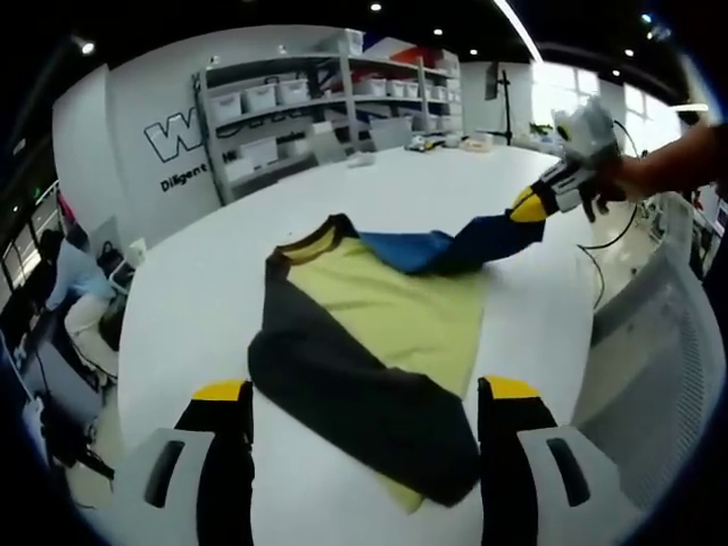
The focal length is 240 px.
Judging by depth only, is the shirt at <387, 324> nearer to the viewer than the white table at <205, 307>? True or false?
true
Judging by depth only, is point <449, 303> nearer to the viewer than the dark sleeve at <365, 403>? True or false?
false
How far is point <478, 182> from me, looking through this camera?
about 70.2 centimeters
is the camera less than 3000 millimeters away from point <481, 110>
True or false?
false
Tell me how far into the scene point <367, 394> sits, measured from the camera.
about 20.6 centimeters
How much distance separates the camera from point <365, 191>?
about 70.8 centimeters
